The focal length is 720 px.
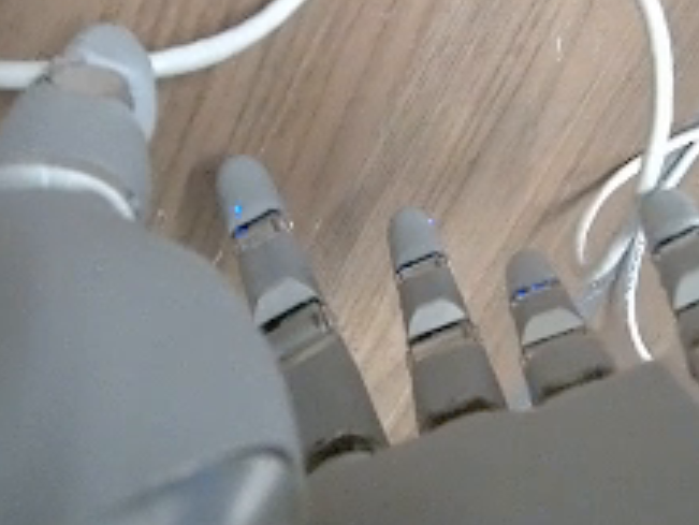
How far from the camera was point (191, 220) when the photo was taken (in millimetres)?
220

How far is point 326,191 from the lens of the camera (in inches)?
9.33

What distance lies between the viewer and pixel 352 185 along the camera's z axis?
0.788ft

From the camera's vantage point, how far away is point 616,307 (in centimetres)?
35.8

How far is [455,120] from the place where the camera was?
24.6cm

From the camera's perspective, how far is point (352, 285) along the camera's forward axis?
26.5 cm

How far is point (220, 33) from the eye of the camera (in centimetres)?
19.1

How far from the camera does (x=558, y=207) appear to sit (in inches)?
11.69

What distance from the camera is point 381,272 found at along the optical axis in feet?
0.881
